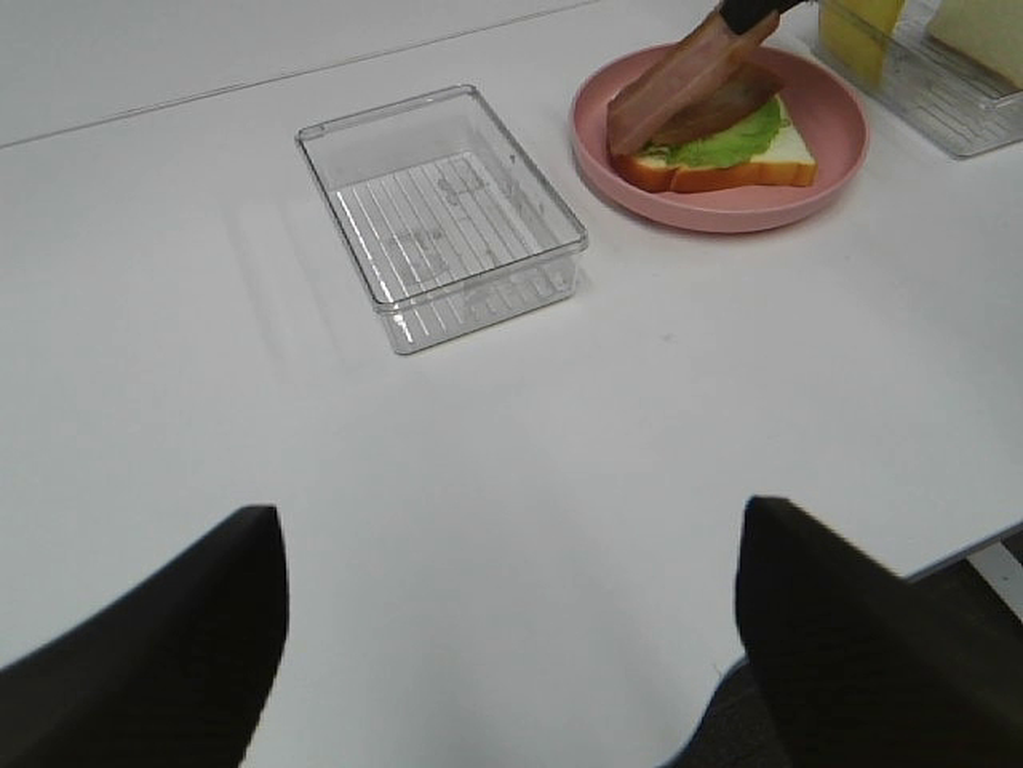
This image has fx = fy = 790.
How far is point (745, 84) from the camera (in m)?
0.578
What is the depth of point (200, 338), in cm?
48.8
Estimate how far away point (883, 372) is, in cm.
45.3
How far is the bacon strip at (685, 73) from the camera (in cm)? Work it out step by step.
Actual size ≈ 3.7 cm
Opposite edges: (669, 53), (706, 97)
Apparent size = sqrt((706 - 669)^2 + (97 - 53)^2) = 57 px
Distance = focal length * actual size / apparent size = 790 * 3.7 / 57 = 51.3 cm
